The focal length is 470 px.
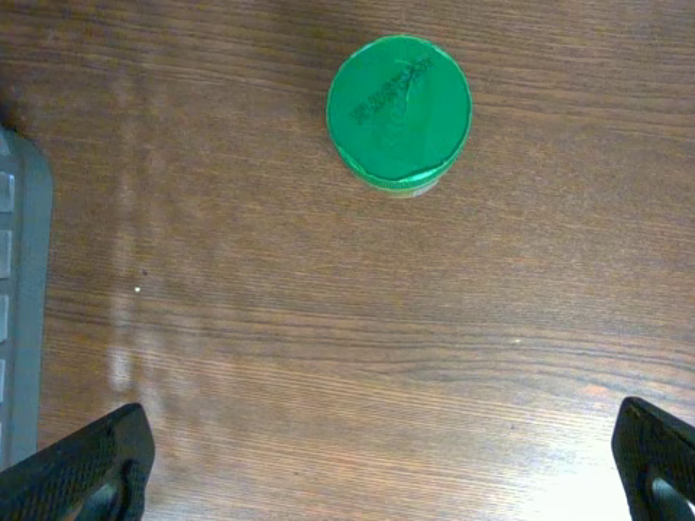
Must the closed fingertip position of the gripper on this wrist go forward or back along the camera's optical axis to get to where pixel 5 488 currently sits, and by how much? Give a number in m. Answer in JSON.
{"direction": "back", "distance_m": 0.026}

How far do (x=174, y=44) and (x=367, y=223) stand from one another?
16.9 centimetres

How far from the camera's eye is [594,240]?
0.28 meters

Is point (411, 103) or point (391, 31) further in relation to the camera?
point (391, 31)

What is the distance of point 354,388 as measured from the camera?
0.30 m

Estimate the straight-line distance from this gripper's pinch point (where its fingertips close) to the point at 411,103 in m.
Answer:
0.15

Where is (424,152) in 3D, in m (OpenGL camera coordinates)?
(0.035, 0.048, -0.208)

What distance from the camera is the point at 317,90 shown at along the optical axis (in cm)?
29.9

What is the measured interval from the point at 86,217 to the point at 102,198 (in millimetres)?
17

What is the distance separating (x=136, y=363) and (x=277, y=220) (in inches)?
5.28

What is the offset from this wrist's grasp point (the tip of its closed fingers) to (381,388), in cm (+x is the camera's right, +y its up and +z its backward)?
(1.5, -4.9, -20.8)

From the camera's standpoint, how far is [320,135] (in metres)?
0.30

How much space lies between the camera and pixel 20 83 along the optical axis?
1.055 ft

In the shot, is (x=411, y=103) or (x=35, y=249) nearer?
(x=411, y=103)

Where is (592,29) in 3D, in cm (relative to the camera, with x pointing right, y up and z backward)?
(15.2, 14.3, -27.8)

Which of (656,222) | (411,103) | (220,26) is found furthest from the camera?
(220,26)

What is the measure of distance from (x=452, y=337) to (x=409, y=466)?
90 millimetres

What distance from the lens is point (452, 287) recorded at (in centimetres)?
29.5

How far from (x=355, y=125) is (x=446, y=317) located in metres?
0.14

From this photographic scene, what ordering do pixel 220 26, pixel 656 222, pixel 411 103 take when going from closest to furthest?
pixel 411 103 → pixel 656 222 → pixel 220 26

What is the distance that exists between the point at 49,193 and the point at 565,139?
331 millimetres

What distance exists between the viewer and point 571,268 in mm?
285

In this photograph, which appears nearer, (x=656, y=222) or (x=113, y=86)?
(x=656, y=222)

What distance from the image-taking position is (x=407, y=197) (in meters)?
0.30

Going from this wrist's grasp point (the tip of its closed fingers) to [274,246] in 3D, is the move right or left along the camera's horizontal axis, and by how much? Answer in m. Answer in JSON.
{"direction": "left", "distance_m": 0.053}

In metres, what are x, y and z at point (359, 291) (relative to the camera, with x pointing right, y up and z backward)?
(0.008, -0.020, -0.302)

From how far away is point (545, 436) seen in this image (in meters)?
0.29
